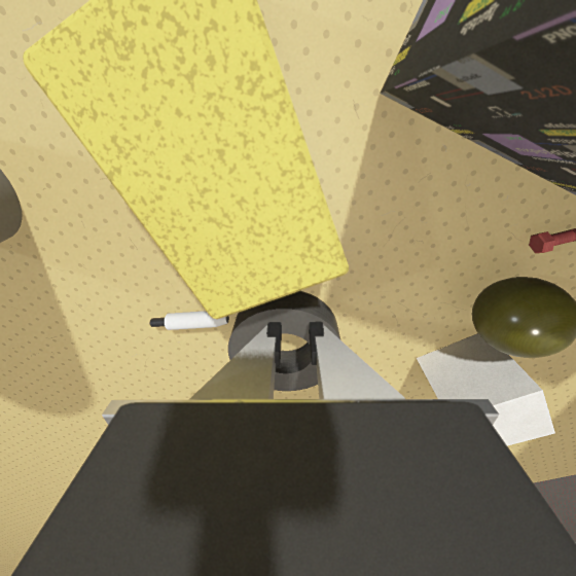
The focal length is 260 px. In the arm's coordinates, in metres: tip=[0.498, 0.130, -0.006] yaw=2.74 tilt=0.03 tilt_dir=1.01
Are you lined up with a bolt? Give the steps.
Bolt: at (547, 241)
Where the gripper would land: (295, 324)
Offset right in the image ≈ 0.117 m
Offset up in the image ≈ 0.040 m
Image right, in the arm's axes = (cos(yaw), sin(yaw)) = (cos(2.74), sin(2.74)) = (-0.920, 0.391)
Image up, in the arm's axes = (-sin(yaw), cos(yaw)) = (-0.391, -0.920)
Move = offset right · image right + offset up · image up = 0.117 · (-0.920, 0.391) + 0.040 · (-0.391, -0.920) = (-0.123, 0.009) m
Goal = tip + move = (0.498, 0.130) + (-0.123, 0.009) = (0.375, 0.139) m
Distance to move = √((-0.123)² + 0.009²) = 0.123 m
Lined up (within 0.02 m)? 0.123 ≥ 0.02, so no
